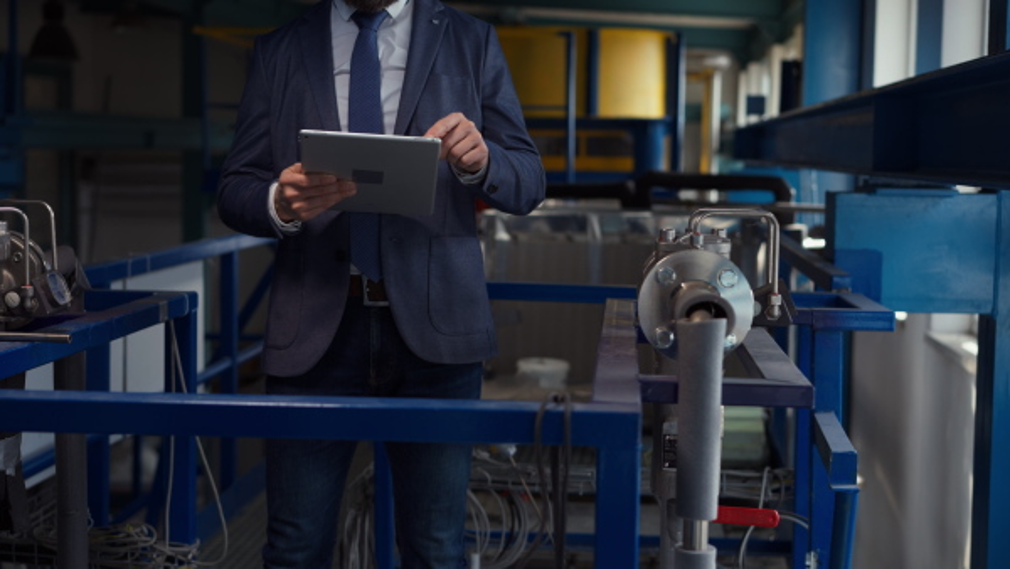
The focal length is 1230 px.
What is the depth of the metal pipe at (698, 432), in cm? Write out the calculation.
Edges: (702, 319), (699, 519)
Real size ≈ 25.6 cm
Size in pixels = √((702 - 699)² + (519 - 319)²) = 200 px
Distance = focal length × real size / size in pixels = 1230 × 25.6 / 200 = 157.4 cm
